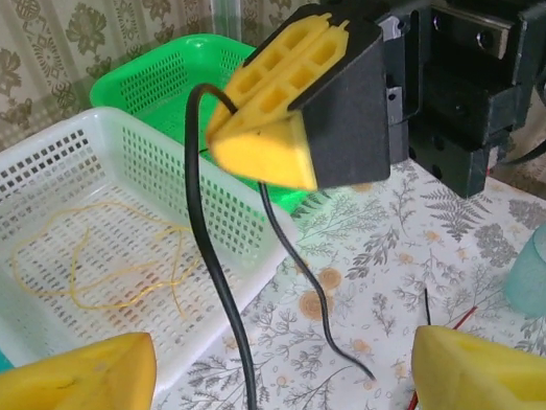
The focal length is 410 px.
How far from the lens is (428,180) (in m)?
0.621

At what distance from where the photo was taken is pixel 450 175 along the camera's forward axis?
0.152 metres

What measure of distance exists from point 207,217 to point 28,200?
0.231m

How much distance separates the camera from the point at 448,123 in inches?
5.74

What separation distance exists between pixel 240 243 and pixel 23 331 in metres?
0.233

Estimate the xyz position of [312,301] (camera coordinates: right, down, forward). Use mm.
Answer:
(47, 114, 483)

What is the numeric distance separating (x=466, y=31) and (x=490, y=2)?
0.034ft

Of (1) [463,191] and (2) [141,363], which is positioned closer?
(2) [141,363]

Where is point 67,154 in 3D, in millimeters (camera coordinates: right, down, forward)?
(-271, -67, 534)

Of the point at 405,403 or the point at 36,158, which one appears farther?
the point at 36,158

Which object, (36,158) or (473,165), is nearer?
(473,165)

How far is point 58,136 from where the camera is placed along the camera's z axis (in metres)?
0.517

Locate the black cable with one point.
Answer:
(205, 252)

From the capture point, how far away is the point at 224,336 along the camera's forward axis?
0.452 metres

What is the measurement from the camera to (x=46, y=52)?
551 mm

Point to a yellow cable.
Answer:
(72, 263)

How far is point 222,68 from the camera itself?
0.720 metres

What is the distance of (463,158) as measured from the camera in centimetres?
14.1

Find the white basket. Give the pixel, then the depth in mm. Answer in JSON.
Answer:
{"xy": [1, 189], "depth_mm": 488}

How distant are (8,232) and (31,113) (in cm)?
17.7
